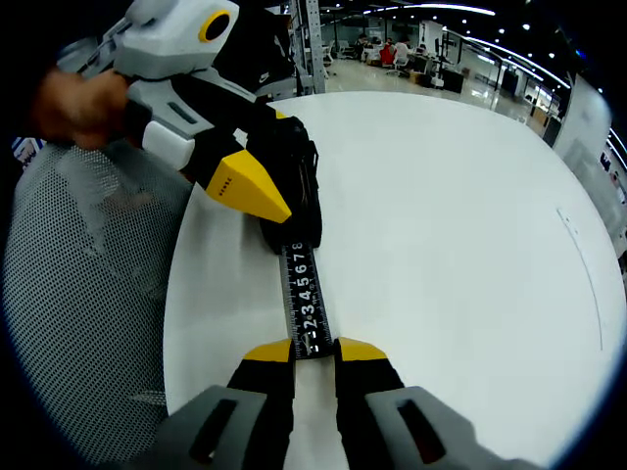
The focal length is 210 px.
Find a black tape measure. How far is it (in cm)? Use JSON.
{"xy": [312, 338], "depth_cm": 11.0}
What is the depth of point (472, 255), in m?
0.148
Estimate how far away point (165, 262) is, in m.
0.182
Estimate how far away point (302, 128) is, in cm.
12.4
